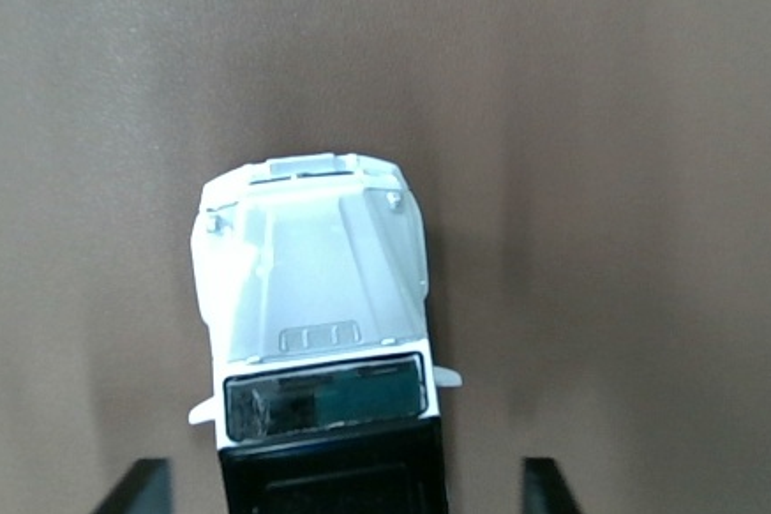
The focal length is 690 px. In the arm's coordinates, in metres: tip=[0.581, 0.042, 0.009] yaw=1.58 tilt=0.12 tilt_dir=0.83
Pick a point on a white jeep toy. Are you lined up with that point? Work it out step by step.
White jeep toy: pixel (323, 389)
Going straight down, the gripper lands at: (347, 478)
Error right in the image ≈ -0.005 m
Error up in the image ≈ 0.034 m
Image right, in the arm's axes = (cos(yaw), sin(yaw)) = (cos(1.58), sin(1.58)) = (-0.009, 1.000)
Image up, in the arm's axes = (-sin(yaw), cos(yaw)) = (-1.000, -0.009)
Move = error right × image right + error up × image up = -0.005 × (-0.009, 1.000) + 0.034 × (-1.000, -0.009) = (-0.034, -0.005) m
Goal = tip + move = (0.581, 0.042) + (-0.034, -0.005) = (0.547, 0.037) m
Length of the move = √((-0.034)² + (-0.005)²) = 0.034 m
Lined up (within 0.02 m)? 0.034 ≥ 0.02, so no
